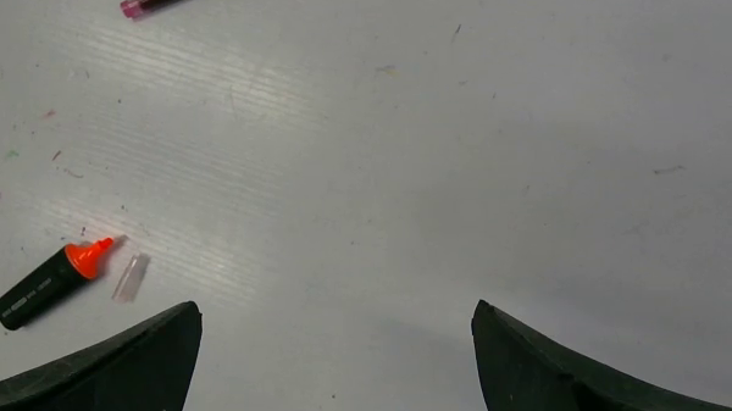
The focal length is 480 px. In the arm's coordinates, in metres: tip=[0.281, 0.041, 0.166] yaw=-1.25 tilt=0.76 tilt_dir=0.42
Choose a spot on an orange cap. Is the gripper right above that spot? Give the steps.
Orange cap: pixel (82, 256)
Spot straight below the gripper: (369, 254)
Offset right in the picture ≈ -0.186 m
Offset up in the picture ≈ -0.002 m
Picture right, in the arm's axes = (cos(yaw), sin(yaw)) = (cos(-1.25), sin(-1.25)) = (0.315, -0.949)
Picture up, in the arm's axes = (-sin(yaw), cos(yaw)) = (0.949, 0.315)
Move = offset right × picture right + offset up × picture up = -0.186 × (0.315, -0.949) + (-0.002) × (0.949, 0.315) = (-0.060, 0.176) m
Goal = tip + move = (0.281, 0.041) + (-0.060, 0.176) = (0.221, 0.217) m
Distance to move = √((-0.060)² + 0.176²) = 0.186 m
Lined up (within 0.02 m)? 0.186 ≥ 0.02, so no
